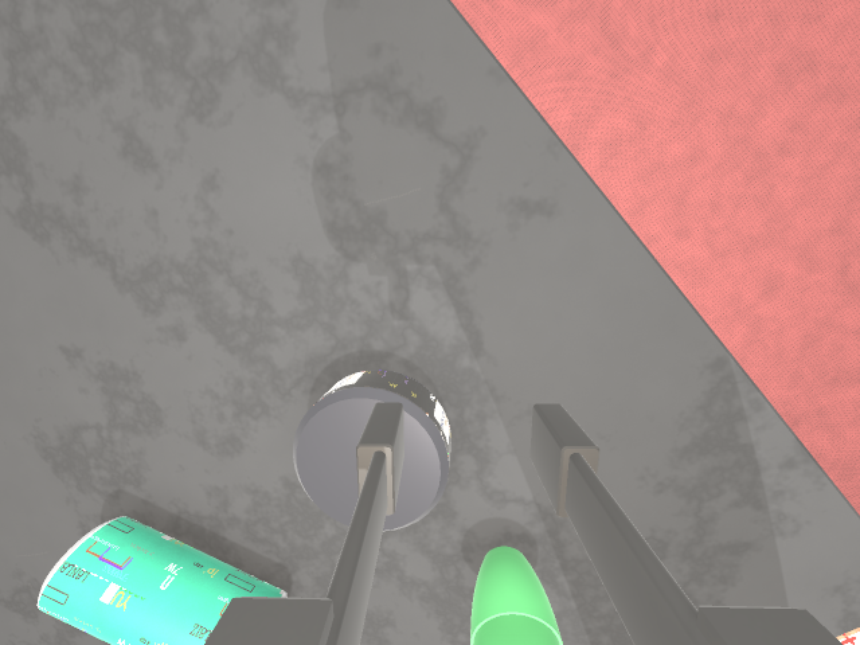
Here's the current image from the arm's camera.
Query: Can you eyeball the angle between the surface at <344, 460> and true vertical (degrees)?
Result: 90
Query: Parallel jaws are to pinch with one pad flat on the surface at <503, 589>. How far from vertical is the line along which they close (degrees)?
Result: 85
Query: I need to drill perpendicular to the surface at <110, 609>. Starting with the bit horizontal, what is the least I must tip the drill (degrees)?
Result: 60
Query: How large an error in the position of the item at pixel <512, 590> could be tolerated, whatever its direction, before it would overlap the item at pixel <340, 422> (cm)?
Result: 5.5
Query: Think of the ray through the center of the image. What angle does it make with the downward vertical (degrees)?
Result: 13
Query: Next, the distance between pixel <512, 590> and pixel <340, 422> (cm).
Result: 12.9
